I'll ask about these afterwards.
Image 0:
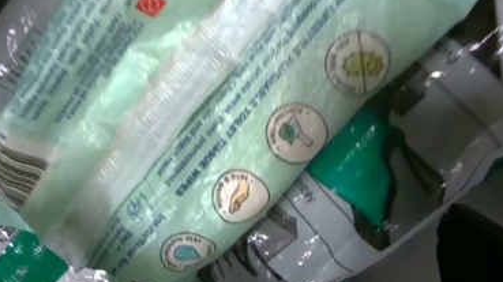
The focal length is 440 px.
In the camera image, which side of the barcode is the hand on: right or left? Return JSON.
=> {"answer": "right"}
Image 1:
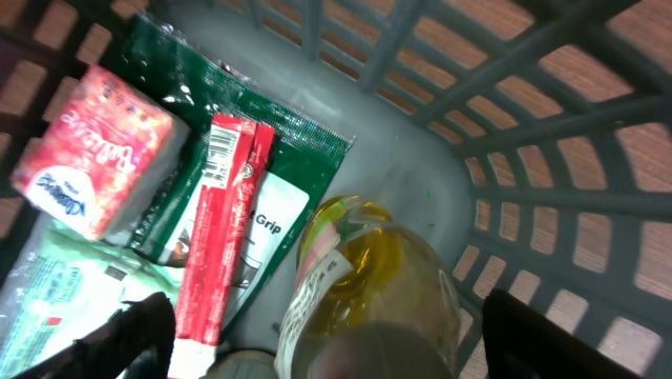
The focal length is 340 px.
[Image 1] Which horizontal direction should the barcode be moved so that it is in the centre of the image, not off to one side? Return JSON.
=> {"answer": "right"}
